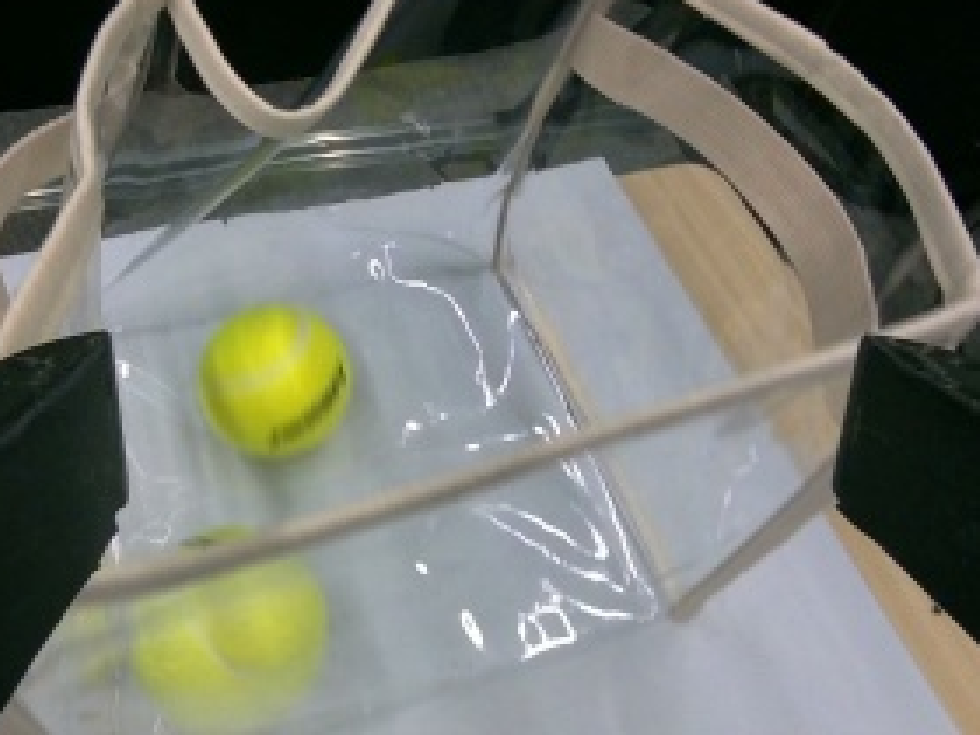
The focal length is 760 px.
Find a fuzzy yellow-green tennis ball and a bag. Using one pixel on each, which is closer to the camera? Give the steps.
Fuzzy yellow-green tennis ball: at (274, 362), depth ≈ 32.2 cm
Bag: at (593, 201), depth ≈ 47.4 cm
Depths: 32.2 < 47.4
Closer to the camera: fuzzy yellow-green tennis ball
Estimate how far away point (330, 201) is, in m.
0.45
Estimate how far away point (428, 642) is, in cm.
31.7
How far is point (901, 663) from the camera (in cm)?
33.5
